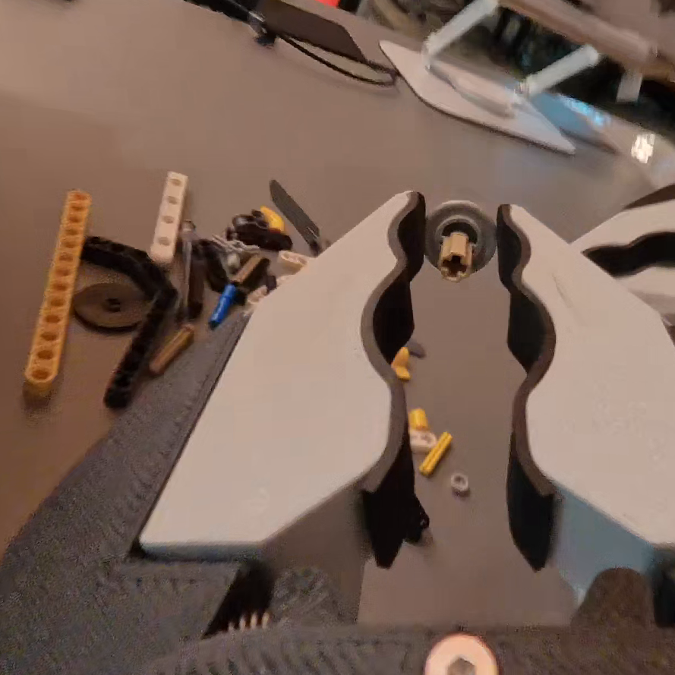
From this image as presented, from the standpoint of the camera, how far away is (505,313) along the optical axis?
13.62 inches

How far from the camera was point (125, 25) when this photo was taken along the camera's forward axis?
436mm

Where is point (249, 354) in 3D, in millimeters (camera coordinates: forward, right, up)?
(94, -11, -2)

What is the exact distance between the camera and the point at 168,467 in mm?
80

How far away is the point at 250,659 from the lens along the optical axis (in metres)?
0.058

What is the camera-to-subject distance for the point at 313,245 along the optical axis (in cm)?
31.9

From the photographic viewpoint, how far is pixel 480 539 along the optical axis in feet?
0.747

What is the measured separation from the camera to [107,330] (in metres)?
0.240

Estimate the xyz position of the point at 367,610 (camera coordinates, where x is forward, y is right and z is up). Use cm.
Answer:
(19.7, 1.3, -7.9)

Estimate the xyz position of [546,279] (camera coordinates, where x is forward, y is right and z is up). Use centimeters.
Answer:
(9.8, 3.6, 1.0)

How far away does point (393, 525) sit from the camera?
7.7 centimetres

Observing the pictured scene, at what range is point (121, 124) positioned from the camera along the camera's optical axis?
1.122 ft
